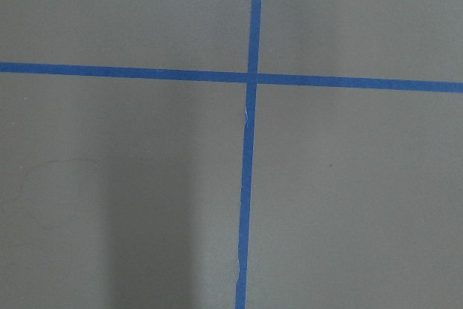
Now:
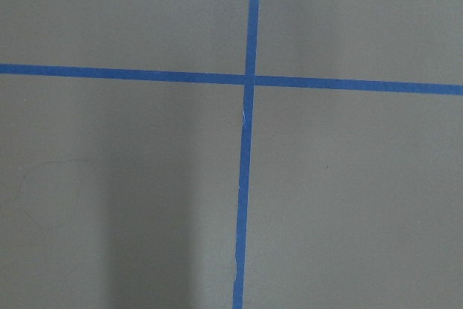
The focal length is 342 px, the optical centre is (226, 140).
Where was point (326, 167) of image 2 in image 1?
[329, 166]
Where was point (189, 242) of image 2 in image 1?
[191, 241]
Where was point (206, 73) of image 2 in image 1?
[208, 72]
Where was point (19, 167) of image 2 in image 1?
[20, 166]
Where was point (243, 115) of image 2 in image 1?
[246, 113]
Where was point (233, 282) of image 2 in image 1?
[236, 282]
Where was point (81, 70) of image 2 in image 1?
[83, 68]
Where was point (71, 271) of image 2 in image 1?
[73, 271]
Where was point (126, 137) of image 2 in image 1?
[128, 136]
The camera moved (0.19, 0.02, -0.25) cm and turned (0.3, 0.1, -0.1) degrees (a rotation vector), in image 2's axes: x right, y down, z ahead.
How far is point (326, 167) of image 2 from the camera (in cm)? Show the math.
Same point in image 1: (329, 166)
Lens distortion: small
Without the rotation = (329, 166) rotated by (-0.3, -0.1, 0.1) degrees = (328, 168)
Parallax in x = 328 - 326 = 2 px, too small to triangulate
Depth by eye ≈ 36.2 cm
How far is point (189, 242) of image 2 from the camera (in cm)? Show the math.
Same point in image 1: (191, 241)
Lens distortion: small
Without the rotation = (191, 241) rotated by (-0.3, -0.1, 0.1) degrees = (190, 243)
Parallax in x = 190 - 189 = 1 px, too small to triangulate
Depth by eye ≈ 36.4 cm
